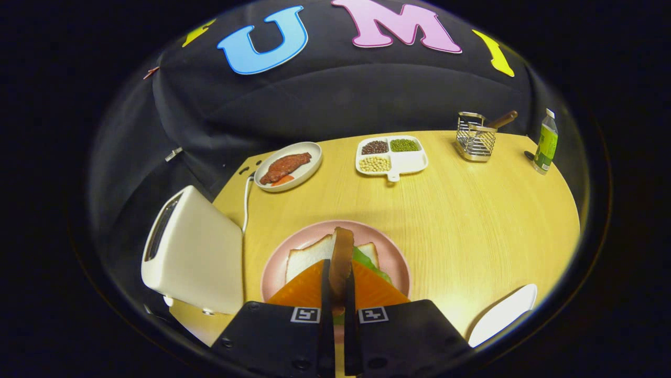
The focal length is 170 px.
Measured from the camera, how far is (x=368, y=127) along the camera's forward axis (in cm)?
50.5

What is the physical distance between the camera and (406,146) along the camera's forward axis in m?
0.368

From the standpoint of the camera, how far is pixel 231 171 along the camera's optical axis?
0.752 m

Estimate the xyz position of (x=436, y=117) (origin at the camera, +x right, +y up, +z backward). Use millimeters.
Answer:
(308, 286, -432)

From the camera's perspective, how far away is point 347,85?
0.398 meters

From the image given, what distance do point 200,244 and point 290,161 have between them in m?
0.327

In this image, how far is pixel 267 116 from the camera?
504 millimetres

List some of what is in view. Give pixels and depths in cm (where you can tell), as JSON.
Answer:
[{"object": "pink plate", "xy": [391, 252], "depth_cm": 20.0}, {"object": "leafy greens", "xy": [370, 263]}, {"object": "bread slice", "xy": [341, 257], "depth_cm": 12.2}]

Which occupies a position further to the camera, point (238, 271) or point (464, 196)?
point (464, 196)

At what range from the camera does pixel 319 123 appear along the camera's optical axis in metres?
0.517

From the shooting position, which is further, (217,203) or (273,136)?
(273,136)

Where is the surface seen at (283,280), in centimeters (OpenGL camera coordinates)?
(-7.6, -12.9, -19.5)

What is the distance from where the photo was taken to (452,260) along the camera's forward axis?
0.183 metres

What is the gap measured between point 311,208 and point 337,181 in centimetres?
8.9

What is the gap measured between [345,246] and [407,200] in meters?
0.192

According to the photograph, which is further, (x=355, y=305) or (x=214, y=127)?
(x=214, y=127)

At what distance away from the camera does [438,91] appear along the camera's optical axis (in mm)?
357

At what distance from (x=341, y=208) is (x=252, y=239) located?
192 millimetres
